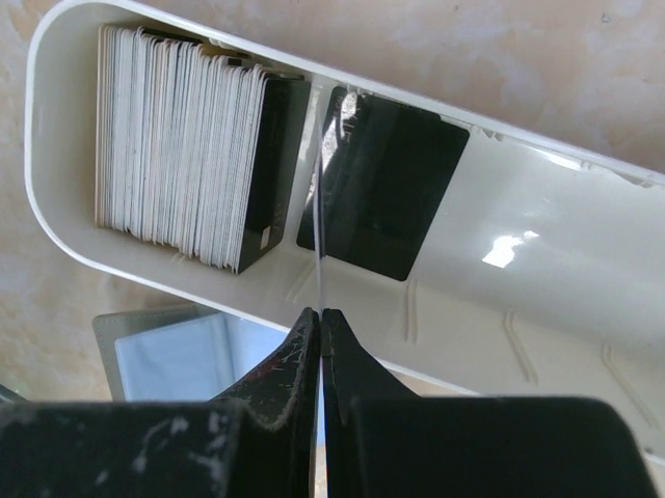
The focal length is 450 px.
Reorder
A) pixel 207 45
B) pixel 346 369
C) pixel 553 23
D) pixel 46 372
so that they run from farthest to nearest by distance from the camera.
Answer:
pixel 46 372 > pixel 553 23 > pixel 207 45 > pixel 346 369

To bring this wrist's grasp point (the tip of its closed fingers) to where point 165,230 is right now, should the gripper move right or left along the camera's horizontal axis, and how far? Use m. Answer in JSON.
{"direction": "left", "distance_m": 0.071}

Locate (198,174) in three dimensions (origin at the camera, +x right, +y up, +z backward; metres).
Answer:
(-0.056, 0.031, -0.188)

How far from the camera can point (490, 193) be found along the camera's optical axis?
224mm

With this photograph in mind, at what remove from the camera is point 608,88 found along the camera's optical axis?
0.201 meters

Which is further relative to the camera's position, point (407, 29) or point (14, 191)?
point (14, 191)

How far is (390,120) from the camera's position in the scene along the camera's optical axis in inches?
8.52

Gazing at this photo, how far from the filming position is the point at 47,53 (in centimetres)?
16.1

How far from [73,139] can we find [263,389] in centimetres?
15.8

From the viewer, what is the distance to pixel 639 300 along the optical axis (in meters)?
0.230

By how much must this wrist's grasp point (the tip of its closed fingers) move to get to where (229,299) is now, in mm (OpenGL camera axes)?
(-40, 1, -38)

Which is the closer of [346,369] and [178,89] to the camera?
[346,369]

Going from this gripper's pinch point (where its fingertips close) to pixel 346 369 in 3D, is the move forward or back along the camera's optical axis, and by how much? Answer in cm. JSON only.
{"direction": "back", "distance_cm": 5.9}

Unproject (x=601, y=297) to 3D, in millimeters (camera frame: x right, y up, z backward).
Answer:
(141, -25, -233)

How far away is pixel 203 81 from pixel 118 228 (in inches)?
3.07

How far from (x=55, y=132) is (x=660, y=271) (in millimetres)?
285

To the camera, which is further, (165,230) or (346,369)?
(165,230)

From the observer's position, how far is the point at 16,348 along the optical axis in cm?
31.8

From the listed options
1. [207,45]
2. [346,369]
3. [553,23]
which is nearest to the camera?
[346,369]

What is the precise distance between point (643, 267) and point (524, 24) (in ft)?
0.438

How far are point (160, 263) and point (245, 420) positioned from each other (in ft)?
0.579

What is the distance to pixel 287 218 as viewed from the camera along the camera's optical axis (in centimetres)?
24.4

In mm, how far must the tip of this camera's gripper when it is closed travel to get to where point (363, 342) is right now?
42

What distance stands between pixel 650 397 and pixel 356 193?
169 mm

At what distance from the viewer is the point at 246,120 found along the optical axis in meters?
0.177

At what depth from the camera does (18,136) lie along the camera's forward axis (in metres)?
0.260

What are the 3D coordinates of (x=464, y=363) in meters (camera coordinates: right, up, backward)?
(0.056, -0.049, -0.189)
